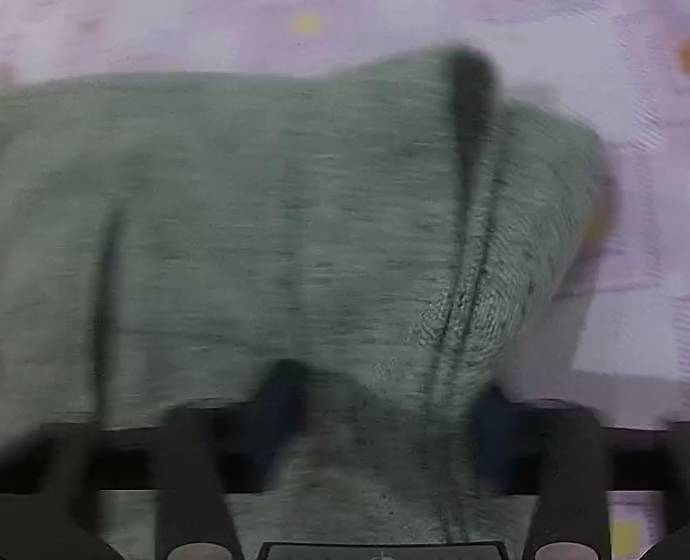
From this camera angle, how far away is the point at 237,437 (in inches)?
3.65

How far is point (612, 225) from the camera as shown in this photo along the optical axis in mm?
141

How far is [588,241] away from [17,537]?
0.13 meters

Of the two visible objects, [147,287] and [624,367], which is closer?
[624,367]

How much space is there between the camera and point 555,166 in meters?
0.14

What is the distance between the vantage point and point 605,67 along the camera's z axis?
148 mm

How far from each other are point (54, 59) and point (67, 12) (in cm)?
2.8

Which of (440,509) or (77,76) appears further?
(77,76)

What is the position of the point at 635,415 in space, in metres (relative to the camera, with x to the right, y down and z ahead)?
(0.066, 0.032, 0.130)

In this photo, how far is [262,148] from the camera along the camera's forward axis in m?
0.18

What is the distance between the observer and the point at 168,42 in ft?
0.75

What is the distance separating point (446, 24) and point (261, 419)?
0.13 meters

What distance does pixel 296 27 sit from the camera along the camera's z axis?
199mm

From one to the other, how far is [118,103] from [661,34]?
0.614ft

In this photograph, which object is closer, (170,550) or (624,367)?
(170,550)

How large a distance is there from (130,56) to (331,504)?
19.4cm

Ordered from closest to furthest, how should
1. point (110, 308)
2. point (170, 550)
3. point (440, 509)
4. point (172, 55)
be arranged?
1. point (170, 550)
2. point (440, 509)
3. point (110, 308)
4. point (172, 55)

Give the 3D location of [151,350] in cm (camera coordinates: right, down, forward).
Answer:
(-5.3, 2.0, 16.5)

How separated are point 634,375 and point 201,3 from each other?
20.3 cm

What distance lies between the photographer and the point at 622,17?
0.15 m

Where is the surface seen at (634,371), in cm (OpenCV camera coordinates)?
(6.7, 2.2, 13.3)

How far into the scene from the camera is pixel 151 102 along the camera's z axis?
21.2 centimetres

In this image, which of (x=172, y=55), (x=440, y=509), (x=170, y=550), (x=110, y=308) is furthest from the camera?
(x=172, y=55)
